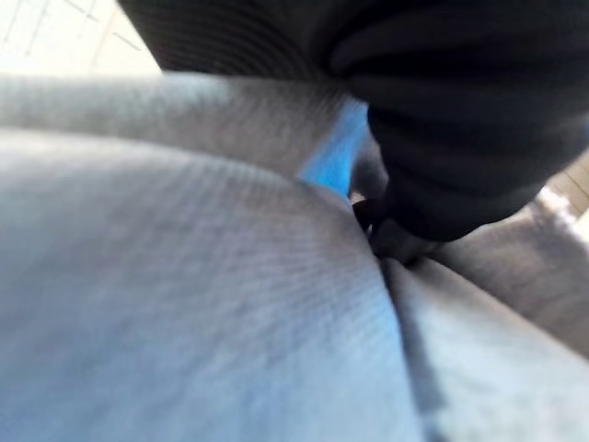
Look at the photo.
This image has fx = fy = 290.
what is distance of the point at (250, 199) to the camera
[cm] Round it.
6

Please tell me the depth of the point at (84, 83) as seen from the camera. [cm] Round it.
6

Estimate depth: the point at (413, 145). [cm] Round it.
6

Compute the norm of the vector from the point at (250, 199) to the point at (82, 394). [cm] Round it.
4

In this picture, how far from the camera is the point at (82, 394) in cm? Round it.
4

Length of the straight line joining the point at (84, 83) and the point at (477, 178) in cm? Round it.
8

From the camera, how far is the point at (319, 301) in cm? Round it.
6

